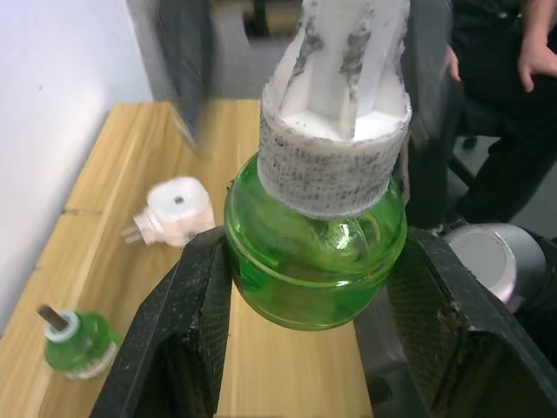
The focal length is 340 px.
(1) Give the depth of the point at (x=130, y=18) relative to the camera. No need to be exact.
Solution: Around 0.65 meters
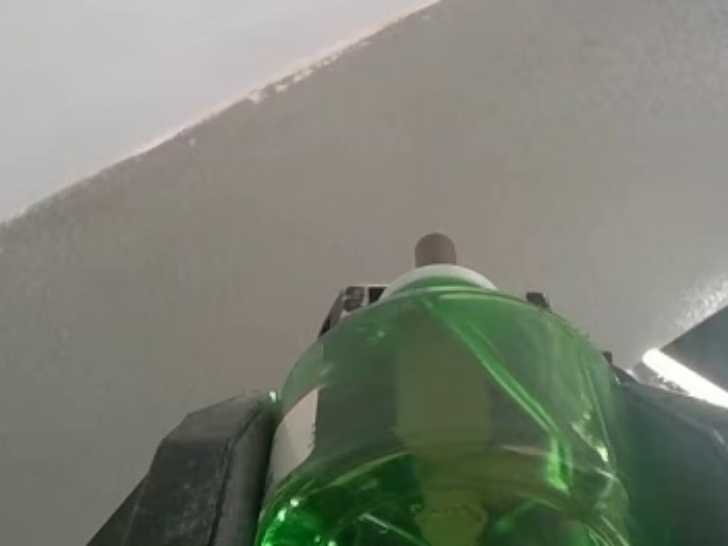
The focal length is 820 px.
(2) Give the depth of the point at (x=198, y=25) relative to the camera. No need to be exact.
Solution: Around 0.52 meters
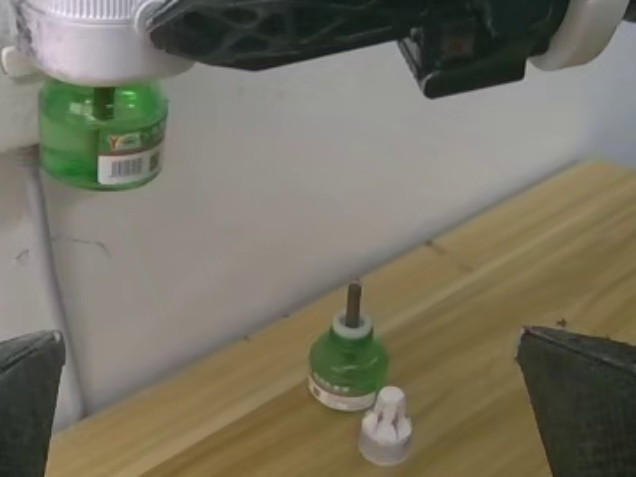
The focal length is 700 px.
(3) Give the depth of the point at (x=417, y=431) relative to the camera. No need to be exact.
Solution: Around 0.39 meters
